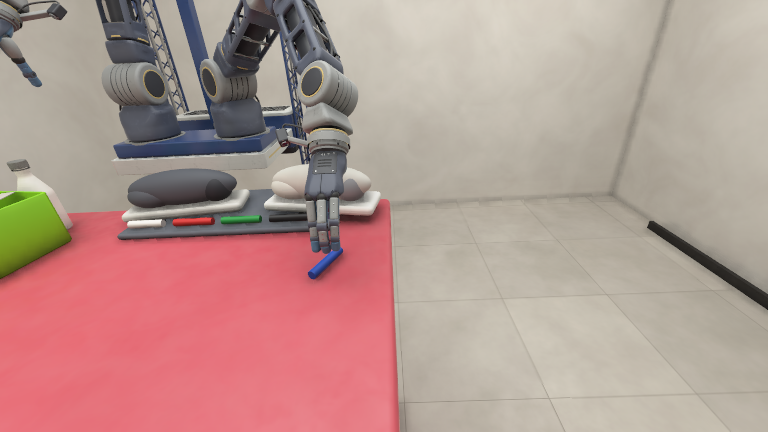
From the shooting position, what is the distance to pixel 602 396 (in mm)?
1116

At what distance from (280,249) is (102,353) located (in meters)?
0.28

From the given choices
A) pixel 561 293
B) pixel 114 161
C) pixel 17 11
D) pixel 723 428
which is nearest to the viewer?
pixel 17 11

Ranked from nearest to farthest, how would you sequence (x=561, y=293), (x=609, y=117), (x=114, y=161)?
(x=114, y=161)
(x=561, y=293)
(x=609, y=117)

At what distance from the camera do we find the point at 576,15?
6.443ft

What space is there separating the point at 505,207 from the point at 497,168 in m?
0.30

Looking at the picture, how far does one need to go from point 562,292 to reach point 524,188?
1097 millimetres

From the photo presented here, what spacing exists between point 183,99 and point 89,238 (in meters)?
0.83

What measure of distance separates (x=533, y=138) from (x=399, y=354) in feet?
5.92

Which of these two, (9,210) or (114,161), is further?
(114,161)

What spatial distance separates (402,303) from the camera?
156.9 centimetres

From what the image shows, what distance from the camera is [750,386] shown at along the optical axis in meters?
1.12

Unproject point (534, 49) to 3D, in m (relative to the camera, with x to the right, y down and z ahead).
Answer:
(0.954, -1.055, 2.048)

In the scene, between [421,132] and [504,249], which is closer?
[504,249]

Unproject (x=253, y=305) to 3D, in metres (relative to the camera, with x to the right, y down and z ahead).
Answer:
(-0.190, 0.131, 0.471)

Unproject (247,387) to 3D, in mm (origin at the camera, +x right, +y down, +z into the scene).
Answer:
(-150, 189, 355)

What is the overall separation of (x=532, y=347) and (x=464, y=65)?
1.70 metres

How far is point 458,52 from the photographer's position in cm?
205.5

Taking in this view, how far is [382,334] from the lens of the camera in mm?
412

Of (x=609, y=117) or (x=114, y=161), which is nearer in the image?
(x=114, y=161)

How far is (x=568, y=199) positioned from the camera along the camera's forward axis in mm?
2491

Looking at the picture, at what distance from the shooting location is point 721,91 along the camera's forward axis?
1.66 m

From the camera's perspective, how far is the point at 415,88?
2154mm
